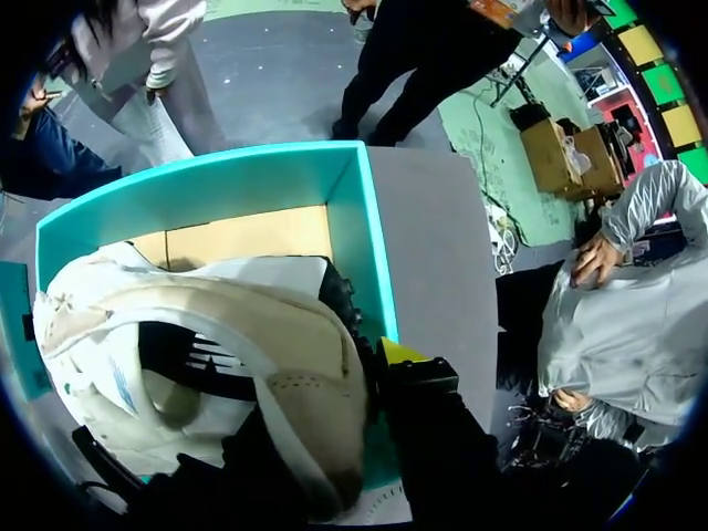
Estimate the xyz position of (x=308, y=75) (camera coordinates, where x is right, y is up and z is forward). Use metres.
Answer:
(-0.311, 1.091, 1.101)

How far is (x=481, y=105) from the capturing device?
1540 mm

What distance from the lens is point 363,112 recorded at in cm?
86.9

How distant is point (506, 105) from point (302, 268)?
2.663 meters

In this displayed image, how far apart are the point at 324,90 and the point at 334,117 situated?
0.743 feet

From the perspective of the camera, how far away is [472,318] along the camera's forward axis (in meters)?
0.349

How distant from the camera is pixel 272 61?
3.417 ft

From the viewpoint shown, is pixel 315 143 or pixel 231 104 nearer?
pixel 315 143

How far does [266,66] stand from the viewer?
3.375ft

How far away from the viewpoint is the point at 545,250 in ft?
5.272

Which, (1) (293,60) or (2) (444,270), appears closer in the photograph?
(2) (444,270)

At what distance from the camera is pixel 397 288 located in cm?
31.3

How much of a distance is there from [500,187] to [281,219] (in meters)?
1.710

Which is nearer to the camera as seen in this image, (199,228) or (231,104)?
(199,228)

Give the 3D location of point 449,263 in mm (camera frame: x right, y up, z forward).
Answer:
(139, -14, 341)

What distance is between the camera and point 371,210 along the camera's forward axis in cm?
15.3

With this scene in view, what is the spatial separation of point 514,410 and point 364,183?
95.02 inches
